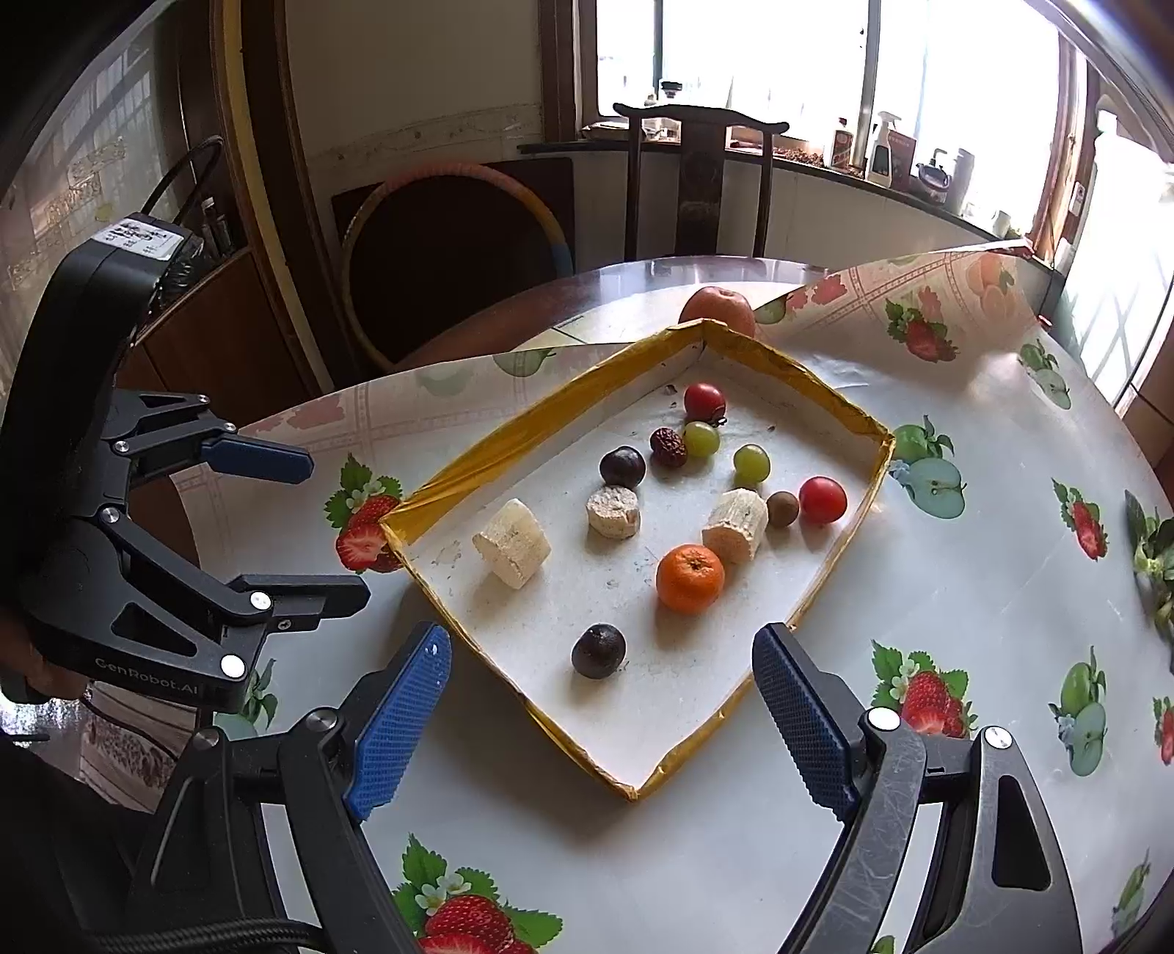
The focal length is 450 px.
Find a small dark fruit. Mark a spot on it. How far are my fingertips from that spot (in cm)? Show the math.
Where the fingertips would meet: pixel (601, 630), depth ≈ 12.9 cm
Small dark fruit: pixel (596, 654), depth ≈ 20.1 cm
Forward = object depth - fingertip depth = 20.1 - 12.9 = 7.2 cm
Right of the fingertips ≈ -0.2 cm
Down from the fingertips ≈ 3.2 cm
Straight-line distance = √(forward² + right² + down²) = √(7.2² + (-0.2)² + 3.2²) = 7.9 cm
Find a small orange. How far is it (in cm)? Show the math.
Location: (690, 574)
Edges: (664, 603), (714, 553)
Span in pixels = √((714 - 664)² + (603 - 553)²) = 71 px
Physical span ≈ 3.6 cm
Distance from the camera = focal length · physical span / span in pixels = 450 · 3.6 / 71 = 22.8 cm
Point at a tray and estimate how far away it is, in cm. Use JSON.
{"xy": [629, 726], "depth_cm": 19.7}
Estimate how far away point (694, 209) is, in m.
1.01
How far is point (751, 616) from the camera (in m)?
0.23
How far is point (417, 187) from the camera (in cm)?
102.7
